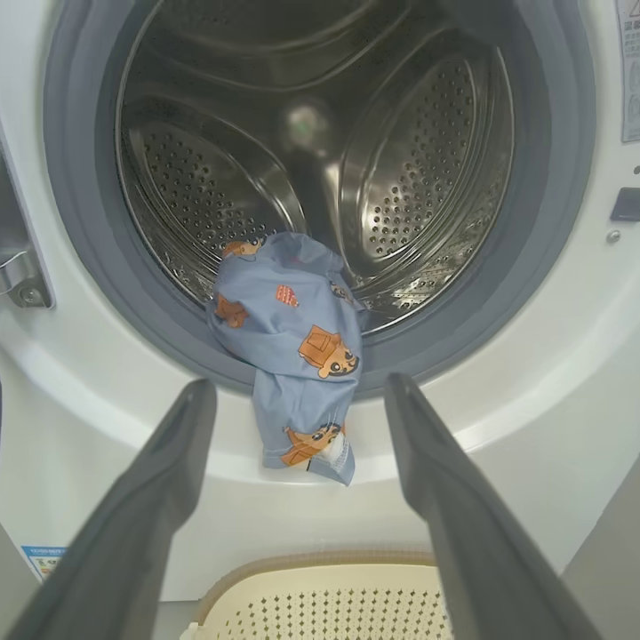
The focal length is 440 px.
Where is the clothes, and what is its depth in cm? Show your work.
Pixel: (288, 325)
Opposite edges: (235, 357), (362, 359)
Size in pixels = √((362 − 235)² + (359 − 357)²) = 127 px
Real size ≈ 10.0 cm
Depth = focal length × real size ÷ size in pixels = 440 × 10.0 ÷ 127 = 34.6 cm
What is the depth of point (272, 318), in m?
0.337
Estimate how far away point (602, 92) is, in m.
0.249
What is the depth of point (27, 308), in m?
0.299
